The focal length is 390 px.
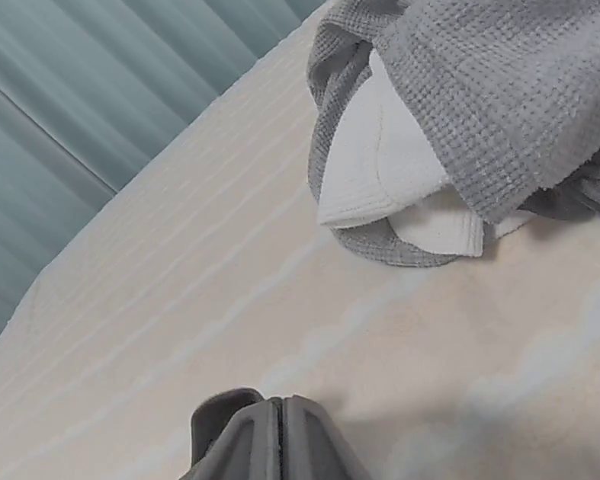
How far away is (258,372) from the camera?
225mm

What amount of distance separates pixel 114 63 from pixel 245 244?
4.095 ft

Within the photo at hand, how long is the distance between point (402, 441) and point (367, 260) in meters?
0.104

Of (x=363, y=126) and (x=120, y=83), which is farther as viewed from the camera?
(x=120, y=83)

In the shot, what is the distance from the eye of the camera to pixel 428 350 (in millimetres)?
163

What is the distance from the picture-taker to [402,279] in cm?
19.9

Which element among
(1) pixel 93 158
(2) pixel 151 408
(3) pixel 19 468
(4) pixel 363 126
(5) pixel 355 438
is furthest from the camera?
(1) pixel 93 158

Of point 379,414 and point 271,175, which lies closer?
point 379,414

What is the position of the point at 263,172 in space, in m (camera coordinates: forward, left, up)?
(0.428, 0.040, 0.074)

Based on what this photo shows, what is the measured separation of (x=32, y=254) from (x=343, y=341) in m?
1.913

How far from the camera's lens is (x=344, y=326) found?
20.4cm

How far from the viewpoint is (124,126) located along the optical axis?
4.463ft

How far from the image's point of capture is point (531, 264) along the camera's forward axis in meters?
0.155

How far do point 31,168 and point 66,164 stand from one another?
0.556 ft

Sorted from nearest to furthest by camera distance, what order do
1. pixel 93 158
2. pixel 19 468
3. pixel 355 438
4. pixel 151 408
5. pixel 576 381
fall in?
pixel 576 381 < pixel 355 438 < pixel 151 408 < pixel 19 468 < pixel 93 158

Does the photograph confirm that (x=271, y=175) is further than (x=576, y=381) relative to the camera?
Yes

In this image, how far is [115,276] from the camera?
567 millimetres

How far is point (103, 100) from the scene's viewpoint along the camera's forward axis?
1.296 m

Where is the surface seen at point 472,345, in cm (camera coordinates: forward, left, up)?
(15.2, -6.9, -4.3)

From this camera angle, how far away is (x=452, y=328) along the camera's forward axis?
6.42 inches

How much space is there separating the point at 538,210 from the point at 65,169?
166.5 cm

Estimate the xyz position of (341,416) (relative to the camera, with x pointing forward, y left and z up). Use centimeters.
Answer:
(17.0, -1.9, -7.9)

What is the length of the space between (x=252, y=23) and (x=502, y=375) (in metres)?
1.373
